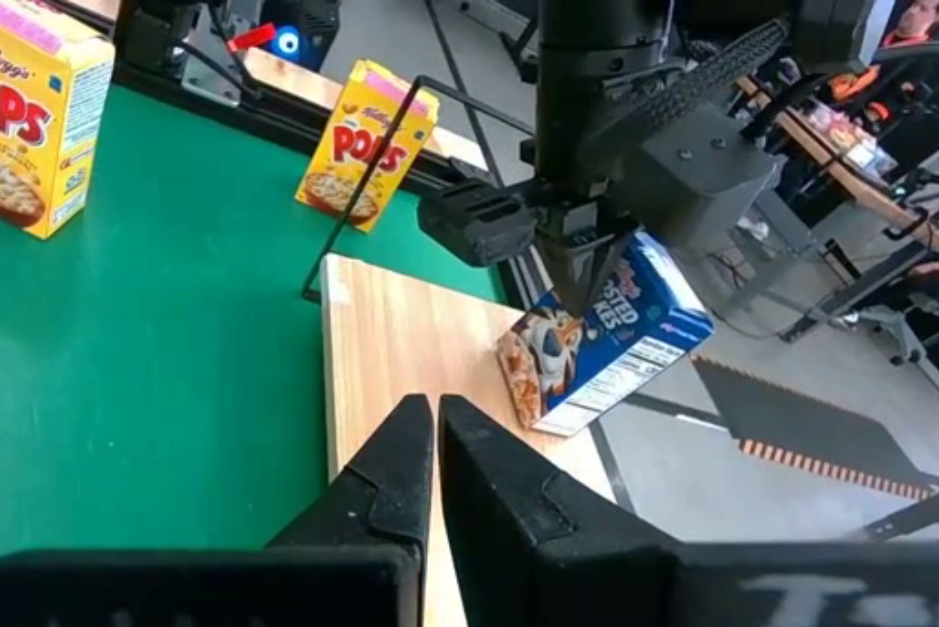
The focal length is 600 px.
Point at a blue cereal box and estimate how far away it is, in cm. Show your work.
Pixel: (578, 362)
Endpoints: (512, 398), (682, 277)
Apparent size = √((682 - 512)² + (398 - 277)²) = 209 px
True size ≈ 12.9 cm
Distance = focal length × true size / apparent size = 600 × 12.9 / 209 = 37.0 cm
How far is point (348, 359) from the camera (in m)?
0.356
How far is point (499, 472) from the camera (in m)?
0.075
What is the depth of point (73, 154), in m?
0.338
